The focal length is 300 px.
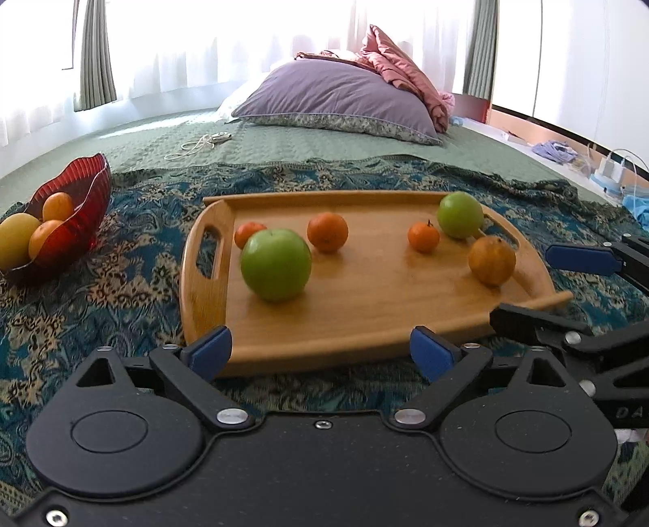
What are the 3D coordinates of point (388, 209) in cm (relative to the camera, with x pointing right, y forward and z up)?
(8.7, 39.1, 6.1)

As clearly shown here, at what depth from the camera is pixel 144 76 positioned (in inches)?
46.31

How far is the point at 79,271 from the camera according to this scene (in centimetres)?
25.4

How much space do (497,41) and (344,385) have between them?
190.1 centimetres

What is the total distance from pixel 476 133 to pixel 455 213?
1014 millimetres

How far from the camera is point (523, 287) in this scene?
268 mm

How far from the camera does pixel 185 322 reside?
0.19 metres

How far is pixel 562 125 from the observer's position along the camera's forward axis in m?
0.92

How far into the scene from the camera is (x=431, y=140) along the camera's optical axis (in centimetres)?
80.5

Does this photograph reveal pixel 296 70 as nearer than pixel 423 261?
No

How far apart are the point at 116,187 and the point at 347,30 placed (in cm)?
137.3

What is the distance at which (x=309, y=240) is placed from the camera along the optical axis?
29.9cm

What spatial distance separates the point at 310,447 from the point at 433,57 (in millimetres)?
1854

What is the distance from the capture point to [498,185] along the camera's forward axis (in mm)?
505

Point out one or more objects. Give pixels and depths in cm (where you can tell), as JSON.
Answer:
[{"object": "cloth", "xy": [121, 283], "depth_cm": 25.0}, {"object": "wooden tray", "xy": [365, 324], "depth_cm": 22.8}, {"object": "red glass bowl", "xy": [87, 213]}, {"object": "green bedspread", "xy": [283, 142]}, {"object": "purple pillow", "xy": [336, 101], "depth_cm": 84.2}, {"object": "white cable", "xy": [202, 142]}]

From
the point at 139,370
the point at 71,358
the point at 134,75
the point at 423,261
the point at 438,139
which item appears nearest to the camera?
the point at 139,370

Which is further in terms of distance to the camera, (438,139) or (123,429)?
(438,139)

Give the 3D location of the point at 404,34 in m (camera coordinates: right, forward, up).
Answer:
(0.450, 1.290, 1.215)
